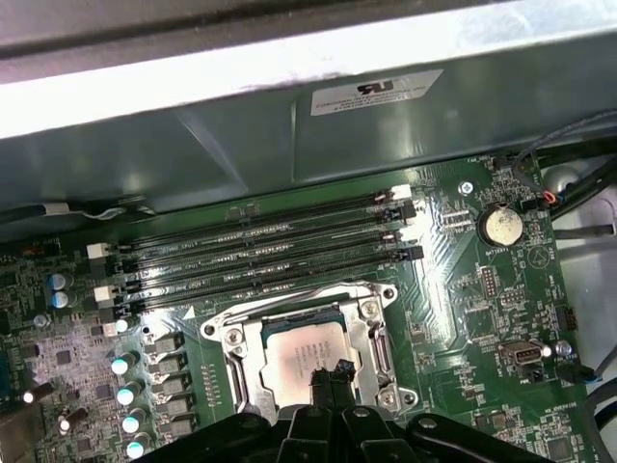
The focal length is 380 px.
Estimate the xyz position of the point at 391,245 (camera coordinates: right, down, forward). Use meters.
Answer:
(0.044, 0.004, 0.199)

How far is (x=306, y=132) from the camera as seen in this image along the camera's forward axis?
0.12m

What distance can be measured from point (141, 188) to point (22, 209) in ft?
0.14

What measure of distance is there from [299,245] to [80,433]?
14.8 cm

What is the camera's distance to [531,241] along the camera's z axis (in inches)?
8.19

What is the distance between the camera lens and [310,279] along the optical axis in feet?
0.66

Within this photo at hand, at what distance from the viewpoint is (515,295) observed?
20.7 cm

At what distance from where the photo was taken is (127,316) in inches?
7.50

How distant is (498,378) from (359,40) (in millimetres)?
208

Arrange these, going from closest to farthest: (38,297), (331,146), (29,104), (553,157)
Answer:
(29,104) → (331,146) → (38,297) → (553,157)

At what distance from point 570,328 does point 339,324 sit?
12.4 cm

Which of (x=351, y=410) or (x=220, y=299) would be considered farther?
(x=220, y=299)

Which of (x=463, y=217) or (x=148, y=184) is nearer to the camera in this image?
(x=148, y=184)

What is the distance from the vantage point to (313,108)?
9.6cm

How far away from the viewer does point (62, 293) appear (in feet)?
0.61

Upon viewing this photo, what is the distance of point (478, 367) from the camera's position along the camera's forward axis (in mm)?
204

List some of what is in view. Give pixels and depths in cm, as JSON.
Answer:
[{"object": "green motherboard", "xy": [482, 290], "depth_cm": 20.6}, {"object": "cpu", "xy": [294, 356], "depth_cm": 19.2}]

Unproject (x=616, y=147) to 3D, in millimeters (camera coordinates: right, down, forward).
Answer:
(186, -54, 227)
